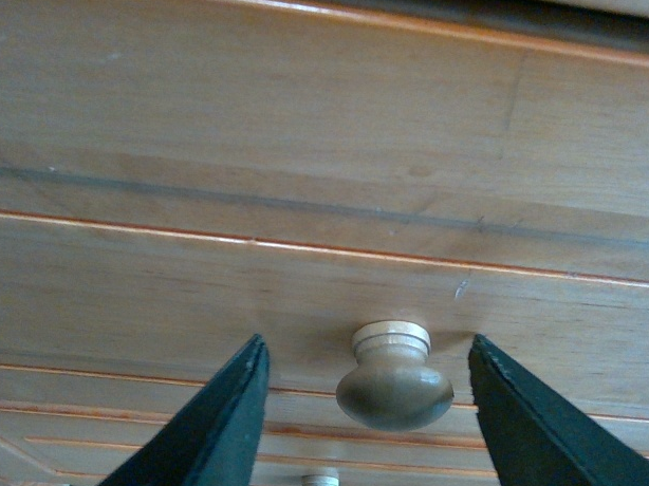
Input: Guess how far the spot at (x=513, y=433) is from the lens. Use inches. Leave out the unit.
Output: 3.1
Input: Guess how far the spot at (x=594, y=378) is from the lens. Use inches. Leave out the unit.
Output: 4.4
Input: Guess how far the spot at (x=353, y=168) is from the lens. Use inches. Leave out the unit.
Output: 2.4
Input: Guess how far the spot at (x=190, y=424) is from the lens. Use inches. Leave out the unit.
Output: 2.7
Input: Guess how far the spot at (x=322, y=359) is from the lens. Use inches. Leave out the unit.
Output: 4.3
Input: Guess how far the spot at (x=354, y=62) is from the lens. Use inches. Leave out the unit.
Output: 2.0
